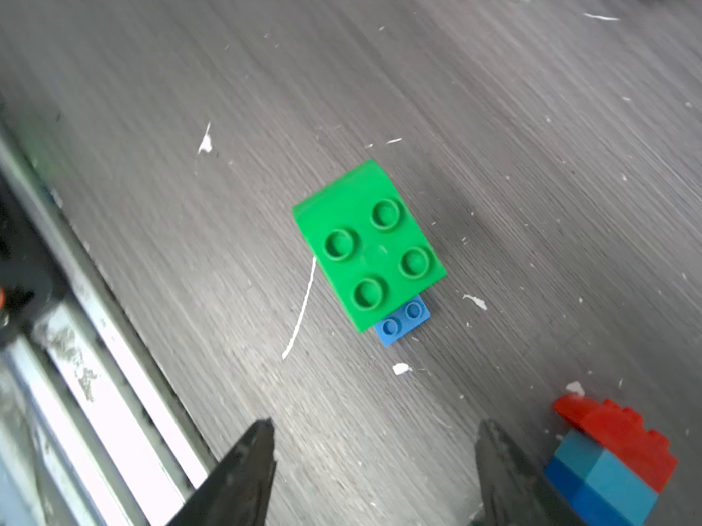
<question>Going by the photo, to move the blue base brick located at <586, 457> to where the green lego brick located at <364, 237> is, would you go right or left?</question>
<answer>left</answer>
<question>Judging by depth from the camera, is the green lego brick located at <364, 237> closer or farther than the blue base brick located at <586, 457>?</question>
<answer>closer</answer>
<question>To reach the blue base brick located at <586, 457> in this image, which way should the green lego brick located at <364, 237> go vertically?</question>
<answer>down</answer>
